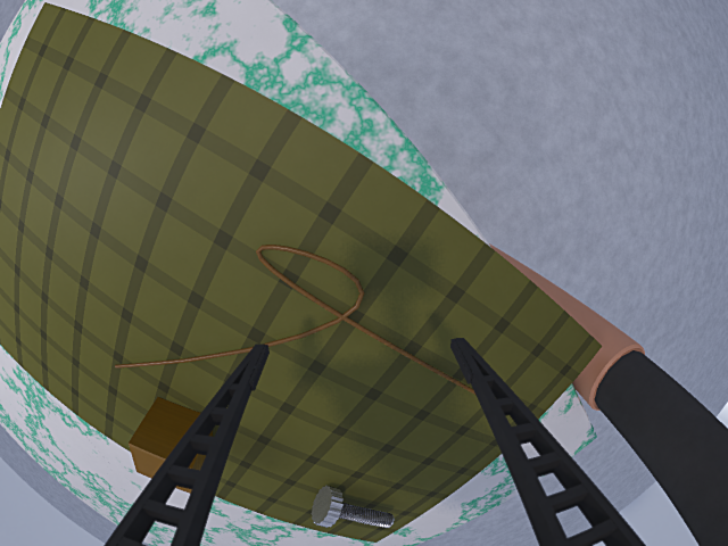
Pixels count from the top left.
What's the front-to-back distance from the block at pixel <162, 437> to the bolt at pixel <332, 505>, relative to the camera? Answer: That's about 5.6 centimeters.
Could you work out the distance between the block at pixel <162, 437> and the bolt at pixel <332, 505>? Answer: Roughly 17.9 centimeters in a straight line.
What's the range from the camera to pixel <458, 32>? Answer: Maybe 71.9 centimeters.
